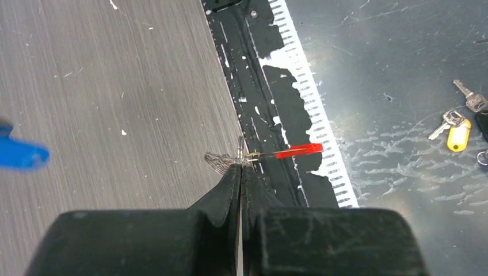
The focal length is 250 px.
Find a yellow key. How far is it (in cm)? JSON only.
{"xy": [458, 137], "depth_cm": 34.1}
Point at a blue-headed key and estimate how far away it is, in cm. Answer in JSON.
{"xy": [24, 155], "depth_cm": 16.4}
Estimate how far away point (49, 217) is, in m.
0.418
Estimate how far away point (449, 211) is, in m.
0.341
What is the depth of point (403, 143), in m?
0.355
